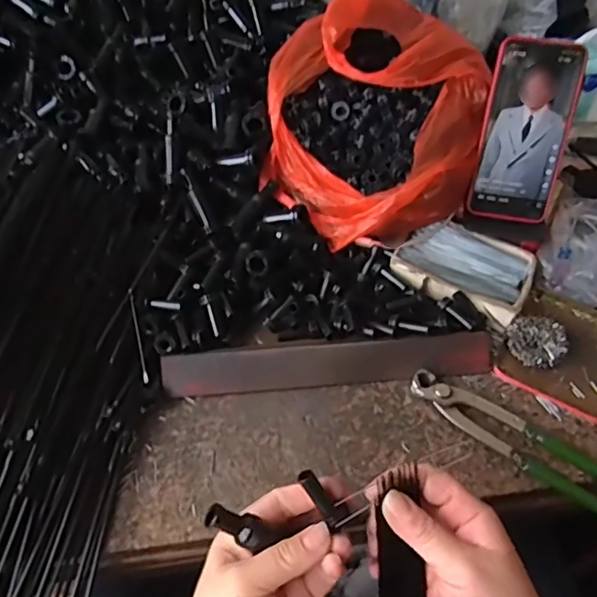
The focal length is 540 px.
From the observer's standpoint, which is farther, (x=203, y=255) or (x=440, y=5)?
(x=440, y=5)

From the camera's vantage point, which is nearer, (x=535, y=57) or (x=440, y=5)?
(x=535, y=57)

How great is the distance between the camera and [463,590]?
11.31 inches

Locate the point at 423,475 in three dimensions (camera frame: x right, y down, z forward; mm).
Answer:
(75, 106, 327)

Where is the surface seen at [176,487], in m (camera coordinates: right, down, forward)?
(-0.093, 0.143, 0.414)

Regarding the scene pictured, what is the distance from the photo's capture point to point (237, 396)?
0.462 meters

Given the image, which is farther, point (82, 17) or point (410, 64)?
point (82, 17)

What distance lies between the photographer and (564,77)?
487 mm

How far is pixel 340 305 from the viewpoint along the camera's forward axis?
511 millimetres

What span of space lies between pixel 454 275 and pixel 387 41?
0.251 meters

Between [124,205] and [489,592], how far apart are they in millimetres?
420

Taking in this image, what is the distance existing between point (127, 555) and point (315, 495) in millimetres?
167

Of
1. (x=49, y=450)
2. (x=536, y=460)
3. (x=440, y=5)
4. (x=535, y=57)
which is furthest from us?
(x=440, y=5)

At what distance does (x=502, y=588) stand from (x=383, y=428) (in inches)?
6.77

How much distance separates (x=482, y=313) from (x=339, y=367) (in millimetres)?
149

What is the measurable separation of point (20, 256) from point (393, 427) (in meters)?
0.343

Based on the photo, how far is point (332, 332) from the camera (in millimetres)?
492

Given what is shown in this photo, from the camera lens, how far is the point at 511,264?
53.7 centimetres

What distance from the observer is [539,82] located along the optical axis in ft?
1.596

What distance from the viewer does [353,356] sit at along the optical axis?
48.2cm

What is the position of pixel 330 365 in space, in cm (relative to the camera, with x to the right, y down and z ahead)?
(2.8, 5.9, 47.8)

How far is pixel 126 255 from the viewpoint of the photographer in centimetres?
48.5

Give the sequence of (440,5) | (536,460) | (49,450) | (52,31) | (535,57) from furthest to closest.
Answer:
(440,5) → (52,31) → (535,57) → (536,460) → (49,450)
